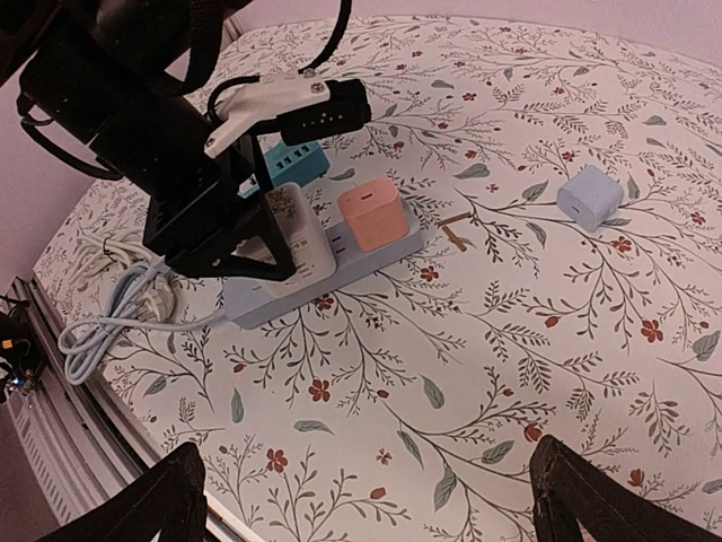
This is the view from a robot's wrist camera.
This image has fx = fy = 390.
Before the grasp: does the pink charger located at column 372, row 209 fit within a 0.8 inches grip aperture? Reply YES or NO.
NO

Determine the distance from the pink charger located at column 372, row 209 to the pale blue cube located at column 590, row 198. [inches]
6.8

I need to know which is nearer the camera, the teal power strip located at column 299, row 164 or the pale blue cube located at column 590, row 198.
pale blue cube

